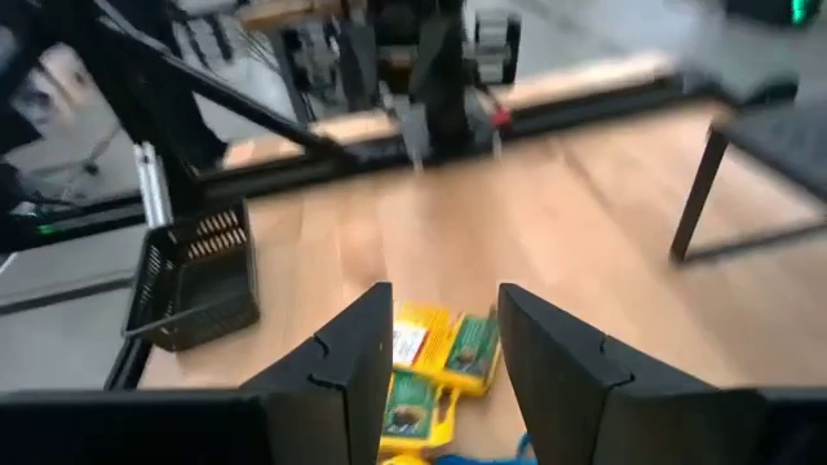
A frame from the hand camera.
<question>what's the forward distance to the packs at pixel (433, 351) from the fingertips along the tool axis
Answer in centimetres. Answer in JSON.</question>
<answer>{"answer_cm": 17.4}</answer>
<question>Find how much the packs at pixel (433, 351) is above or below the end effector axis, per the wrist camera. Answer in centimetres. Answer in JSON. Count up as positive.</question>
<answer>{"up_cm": -14.4}</answer>
